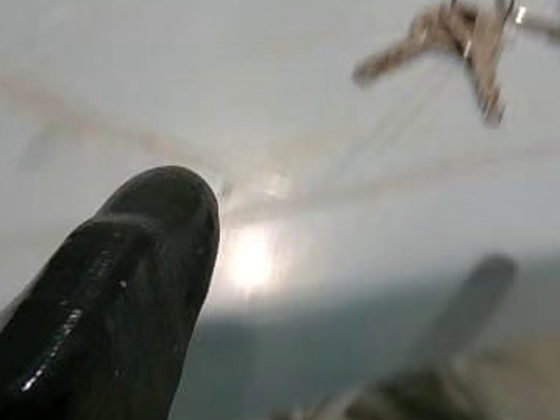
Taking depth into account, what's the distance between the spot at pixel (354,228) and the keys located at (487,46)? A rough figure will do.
Roughly 9 cm.

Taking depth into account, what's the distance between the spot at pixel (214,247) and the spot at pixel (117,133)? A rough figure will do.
Roughly 7 cm.

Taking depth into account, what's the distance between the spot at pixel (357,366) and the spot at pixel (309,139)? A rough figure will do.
Roughly 5 cm.

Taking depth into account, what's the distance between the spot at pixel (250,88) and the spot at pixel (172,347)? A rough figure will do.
Roughly 10 cm.

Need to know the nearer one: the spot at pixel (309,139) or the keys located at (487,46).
The spot at pixel (309,139).

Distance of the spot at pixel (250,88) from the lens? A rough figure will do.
Roughly 17 cm.

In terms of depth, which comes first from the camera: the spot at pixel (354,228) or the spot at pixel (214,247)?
The spot at pixel (214,247).

